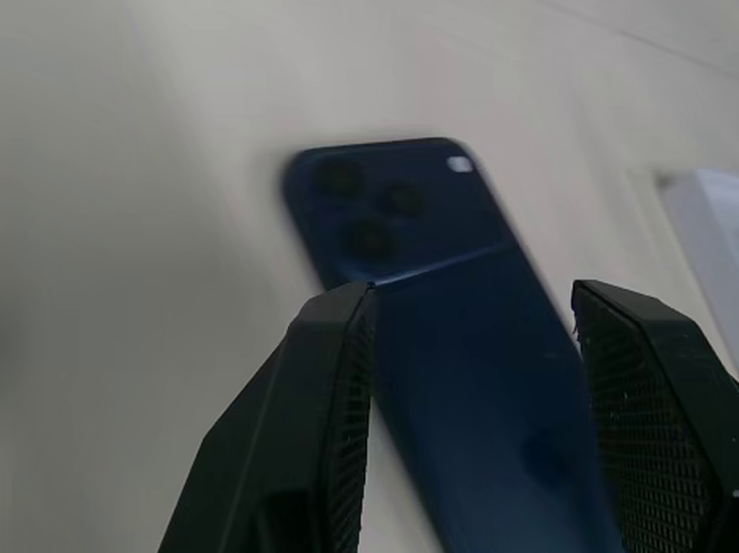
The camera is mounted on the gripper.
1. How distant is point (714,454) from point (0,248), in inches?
around 5.1 in
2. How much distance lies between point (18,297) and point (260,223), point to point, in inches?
around 2.2 in
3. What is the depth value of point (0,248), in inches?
around 5.0 in
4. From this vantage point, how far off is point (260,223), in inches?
around 6.3 in
